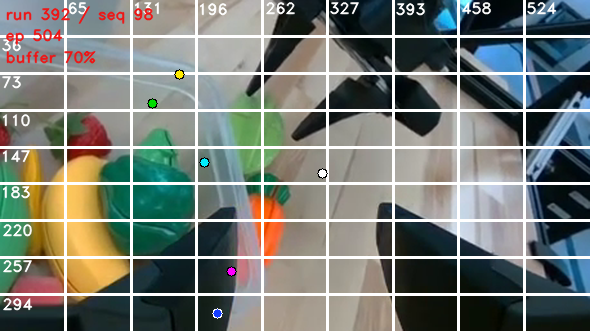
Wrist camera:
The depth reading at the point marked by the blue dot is eighty-two millimetres.
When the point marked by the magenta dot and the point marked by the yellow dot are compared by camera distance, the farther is the point marked by the yellow dot.
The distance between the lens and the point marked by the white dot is three hundred ninety-four millimetres.
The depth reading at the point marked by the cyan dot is two hundred sixty-six millimetres.
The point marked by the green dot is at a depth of two hundred eighty-three millimetres.
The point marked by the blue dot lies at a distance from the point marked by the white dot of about three hundred fifteen millimetres.
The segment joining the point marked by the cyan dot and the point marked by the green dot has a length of sixty millimetres.
